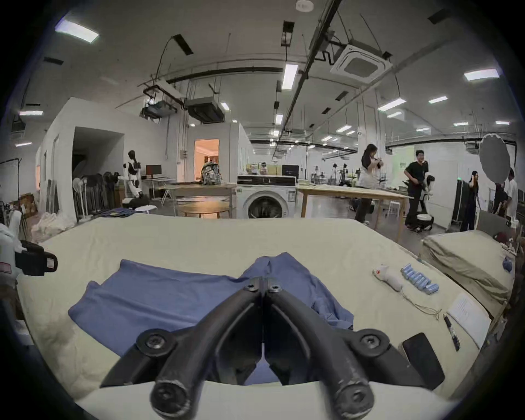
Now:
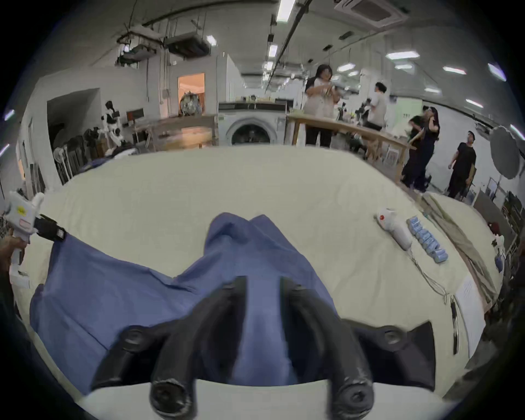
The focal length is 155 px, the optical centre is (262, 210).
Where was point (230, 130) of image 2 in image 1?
[247, 201]
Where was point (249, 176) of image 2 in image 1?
[273, 249]
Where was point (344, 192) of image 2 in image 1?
[348, 257]
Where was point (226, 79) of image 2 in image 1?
[238, 146]
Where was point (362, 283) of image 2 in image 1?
[364, 318]
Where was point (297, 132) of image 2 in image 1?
[306, 202]
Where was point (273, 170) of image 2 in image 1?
[291, 243]
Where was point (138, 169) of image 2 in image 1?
[171, 231]
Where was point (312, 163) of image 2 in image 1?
[321, 234]
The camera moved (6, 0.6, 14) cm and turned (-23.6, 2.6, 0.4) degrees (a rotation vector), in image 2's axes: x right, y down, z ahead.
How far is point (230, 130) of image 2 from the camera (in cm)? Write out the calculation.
Match in image 1: (247, 201)
Lens distortion: too large to triangulate
Depth ≈ 123.4 cm
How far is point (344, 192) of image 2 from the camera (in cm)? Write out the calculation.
Match in image 1: (348, 257)
Lens distortion: too large to triangulate
Depth ≈ 43.3 cm
